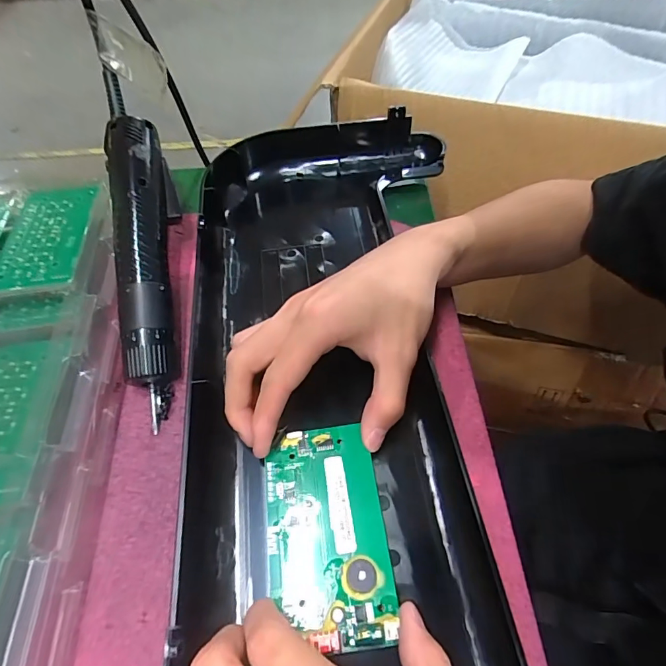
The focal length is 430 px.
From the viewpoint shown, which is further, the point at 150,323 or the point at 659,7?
the point at 659,7

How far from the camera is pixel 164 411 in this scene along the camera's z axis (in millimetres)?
278

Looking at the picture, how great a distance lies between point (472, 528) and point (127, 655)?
0.589 feet

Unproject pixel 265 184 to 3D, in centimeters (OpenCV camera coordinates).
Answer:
(-6.1, -13.3, 38.8)

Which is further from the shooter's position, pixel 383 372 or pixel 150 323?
pixel 150 323

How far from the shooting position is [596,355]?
0.57 meters

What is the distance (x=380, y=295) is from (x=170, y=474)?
6.39 inches

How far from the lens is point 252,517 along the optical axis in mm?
236

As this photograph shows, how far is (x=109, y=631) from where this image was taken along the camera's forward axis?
21.2 centimetres

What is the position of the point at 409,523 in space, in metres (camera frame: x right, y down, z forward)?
(0.041, 0.102, 0.232)

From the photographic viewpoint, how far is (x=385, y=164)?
0.40 metres

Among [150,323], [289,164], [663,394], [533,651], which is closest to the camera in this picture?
[533,651]

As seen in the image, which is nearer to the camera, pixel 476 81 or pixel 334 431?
pixel 334 431

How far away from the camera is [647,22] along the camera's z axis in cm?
62.7

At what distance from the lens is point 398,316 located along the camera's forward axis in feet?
0.80

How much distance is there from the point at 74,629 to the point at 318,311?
198 mm

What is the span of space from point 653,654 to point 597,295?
0.33 metres

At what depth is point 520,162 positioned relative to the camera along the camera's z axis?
42.4cm

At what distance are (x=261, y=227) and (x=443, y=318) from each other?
0.17 meters

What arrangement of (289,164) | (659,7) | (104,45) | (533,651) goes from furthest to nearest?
1. (659,7)
2. (289,164)
3. (104,45)
4. (533,651)

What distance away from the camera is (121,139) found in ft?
1.01

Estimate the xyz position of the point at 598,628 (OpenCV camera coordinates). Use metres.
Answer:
(0.201, 0.223, 0.328)

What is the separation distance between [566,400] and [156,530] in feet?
1.89
